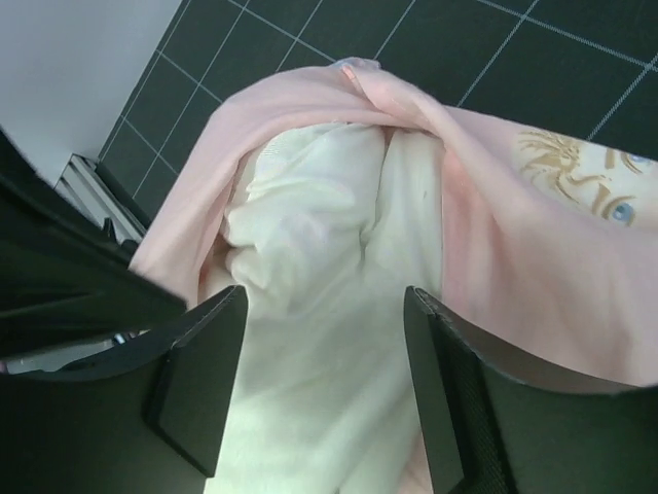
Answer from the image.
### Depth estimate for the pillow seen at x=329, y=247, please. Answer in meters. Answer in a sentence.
The camera is 0.166 m from the pillow seen at x=329, y=247.

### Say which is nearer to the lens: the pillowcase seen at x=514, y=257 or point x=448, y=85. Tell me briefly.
The pillowcase seen at x=514, y=257.

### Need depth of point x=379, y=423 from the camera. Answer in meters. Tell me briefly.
Looks like 0.163 m.

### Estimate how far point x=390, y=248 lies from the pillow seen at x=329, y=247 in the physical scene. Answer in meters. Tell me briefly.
About 0.026 m, straight-line.

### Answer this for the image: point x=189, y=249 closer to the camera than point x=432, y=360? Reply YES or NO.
NO.

